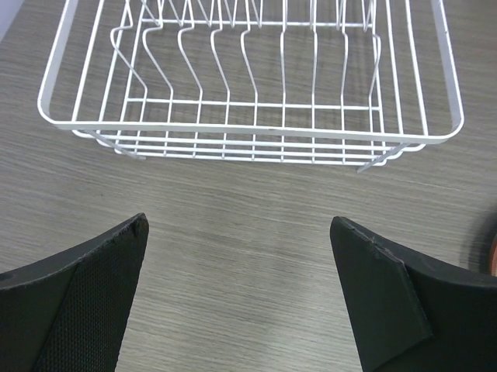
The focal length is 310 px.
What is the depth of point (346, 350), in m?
0.27
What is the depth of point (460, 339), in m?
0.07
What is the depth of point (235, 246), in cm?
29.9
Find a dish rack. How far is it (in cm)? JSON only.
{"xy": [247, 80], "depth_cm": 35.5}
